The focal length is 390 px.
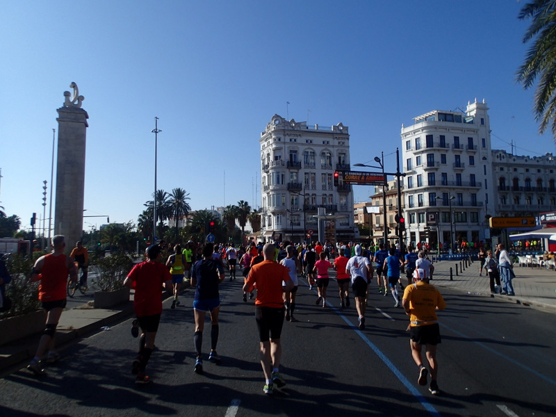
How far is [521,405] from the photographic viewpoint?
15.5ft

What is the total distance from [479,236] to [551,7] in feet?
181

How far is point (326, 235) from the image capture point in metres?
55.8

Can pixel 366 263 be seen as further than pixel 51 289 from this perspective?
Yes

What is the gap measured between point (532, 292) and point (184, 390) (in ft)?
49.0

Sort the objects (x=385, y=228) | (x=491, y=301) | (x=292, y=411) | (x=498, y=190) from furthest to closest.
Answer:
(x=498, y=190)
(x=385, y=228)
(x=491, y=301)
(x=292, y=411)

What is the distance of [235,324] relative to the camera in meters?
9.36

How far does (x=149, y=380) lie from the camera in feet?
18.0

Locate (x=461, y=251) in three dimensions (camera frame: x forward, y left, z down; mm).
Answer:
(46406, -21570, 5116)

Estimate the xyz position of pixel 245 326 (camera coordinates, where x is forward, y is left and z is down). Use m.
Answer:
(9.13, 0.75, 2.75)

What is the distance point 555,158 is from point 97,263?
79851 mm

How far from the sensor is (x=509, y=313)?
37.7ft

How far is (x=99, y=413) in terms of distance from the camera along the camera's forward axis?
4531mm

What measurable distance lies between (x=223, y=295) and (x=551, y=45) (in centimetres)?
1437

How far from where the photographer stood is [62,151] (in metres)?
28.5

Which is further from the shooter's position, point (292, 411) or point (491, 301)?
point (491, 301)

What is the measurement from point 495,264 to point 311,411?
532 inches

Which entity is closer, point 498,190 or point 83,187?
point 83,187

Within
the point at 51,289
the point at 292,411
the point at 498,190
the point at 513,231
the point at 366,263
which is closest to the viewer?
the point at 292,411

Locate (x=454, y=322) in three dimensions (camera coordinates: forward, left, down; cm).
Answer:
(987, -443, 286)

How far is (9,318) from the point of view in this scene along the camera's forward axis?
7.06 metres

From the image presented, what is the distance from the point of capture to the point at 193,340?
805cm

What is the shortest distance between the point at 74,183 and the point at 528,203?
68.6 metres
